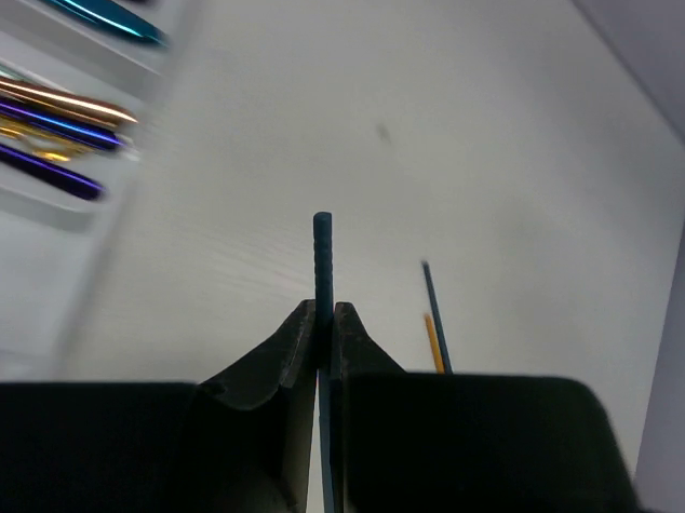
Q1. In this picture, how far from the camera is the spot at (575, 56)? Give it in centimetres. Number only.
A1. 48.1

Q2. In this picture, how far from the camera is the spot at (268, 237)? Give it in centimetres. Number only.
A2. 28.4

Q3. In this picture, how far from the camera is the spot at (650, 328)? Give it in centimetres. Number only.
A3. 63.9

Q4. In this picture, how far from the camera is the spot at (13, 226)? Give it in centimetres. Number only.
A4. 20.7

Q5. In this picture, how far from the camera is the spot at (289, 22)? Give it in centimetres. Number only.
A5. 28.5

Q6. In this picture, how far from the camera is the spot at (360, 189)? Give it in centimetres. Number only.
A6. 32.4

